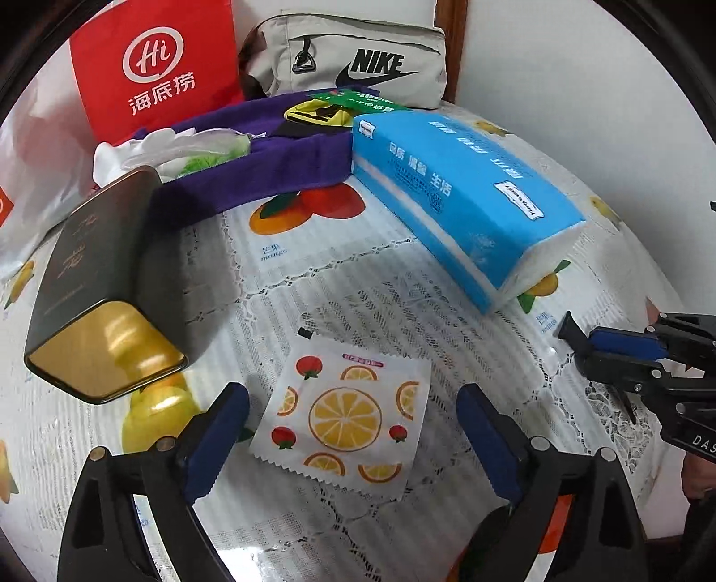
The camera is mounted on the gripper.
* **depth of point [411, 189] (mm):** 151
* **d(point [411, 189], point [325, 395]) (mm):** 124
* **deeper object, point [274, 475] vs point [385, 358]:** point [385, 358]
